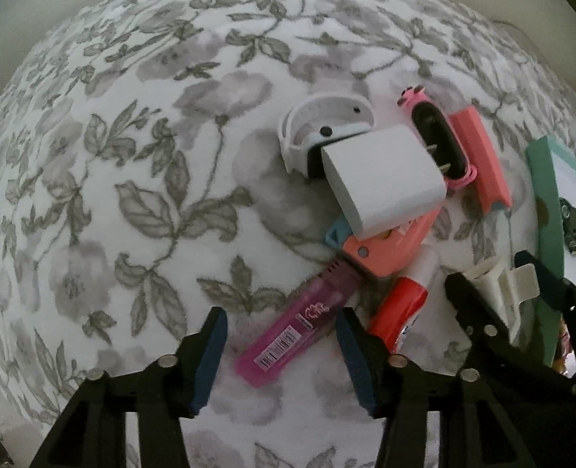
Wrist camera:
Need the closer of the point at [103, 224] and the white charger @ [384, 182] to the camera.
white charger @ [384, 182]
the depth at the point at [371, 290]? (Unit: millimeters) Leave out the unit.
128
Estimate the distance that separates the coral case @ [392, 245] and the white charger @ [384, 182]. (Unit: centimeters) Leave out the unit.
3.4
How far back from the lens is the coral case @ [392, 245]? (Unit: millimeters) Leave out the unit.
111
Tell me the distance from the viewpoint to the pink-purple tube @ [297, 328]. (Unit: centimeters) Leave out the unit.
11.5
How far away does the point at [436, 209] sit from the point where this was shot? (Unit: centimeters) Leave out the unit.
11.6
